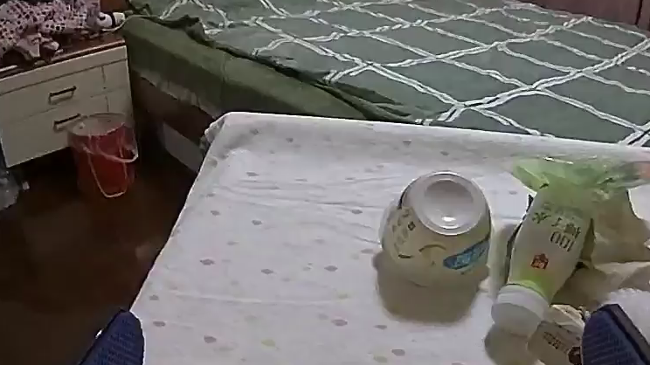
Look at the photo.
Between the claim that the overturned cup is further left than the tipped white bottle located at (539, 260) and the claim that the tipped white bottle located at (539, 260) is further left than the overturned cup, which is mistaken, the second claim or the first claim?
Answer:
The second claim
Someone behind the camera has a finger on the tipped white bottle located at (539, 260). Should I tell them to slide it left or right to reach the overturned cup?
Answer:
Left
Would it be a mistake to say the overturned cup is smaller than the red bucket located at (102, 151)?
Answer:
No
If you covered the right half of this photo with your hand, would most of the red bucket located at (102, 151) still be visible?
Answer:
Yes
